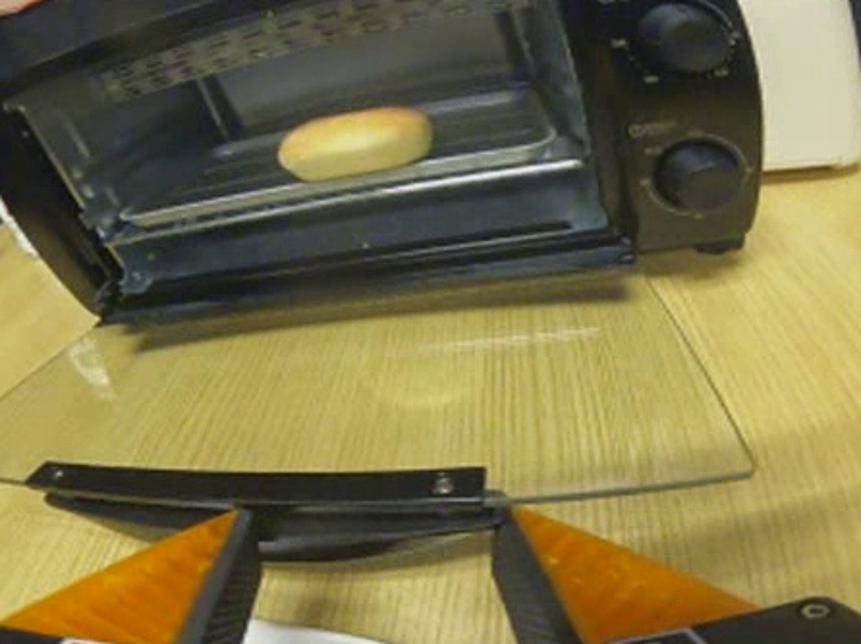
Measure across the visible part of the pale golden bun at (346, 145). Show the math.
Real size ≈ 7.8 cm
Edge pixels: (279, 159), (432, 129)
Size in the image = √((432 − 279)² + (159 − 129)²) = 156 px
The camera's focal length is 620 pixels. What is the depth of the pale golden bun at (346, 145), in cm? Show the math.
Distance = focal length × real size / size in the image = 620 × 7.8 / 156 = 31.0 cm
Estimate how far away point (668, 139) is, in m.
0.238
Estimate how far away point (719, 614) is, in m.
0.082
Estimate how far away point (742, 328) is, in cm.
23.9
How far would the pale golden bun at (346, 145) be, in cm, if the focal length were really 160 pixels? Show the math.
Distance = focal length × real size / size in the image = 160 × 7.8 / 156 = 8.0 cm
